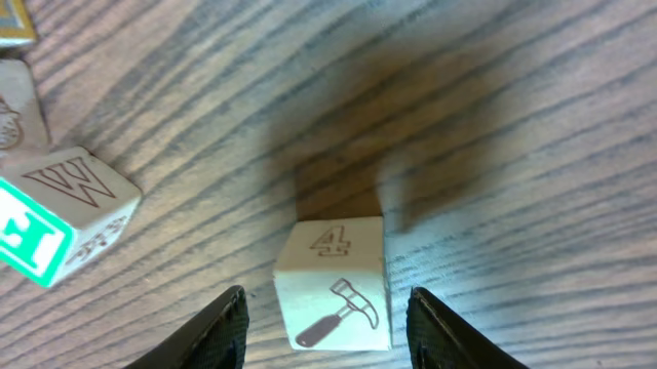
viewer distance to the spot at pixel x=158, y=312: 145 millimetres
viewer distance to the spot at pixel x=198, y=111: 108 millimetres
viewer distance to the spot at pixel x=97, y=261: 140 millimetres
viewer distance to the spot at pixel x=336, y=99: 100 millimetres
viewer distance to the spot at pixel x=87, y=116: 116 millimetres
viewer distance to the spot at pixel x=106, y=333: 155 millimetres
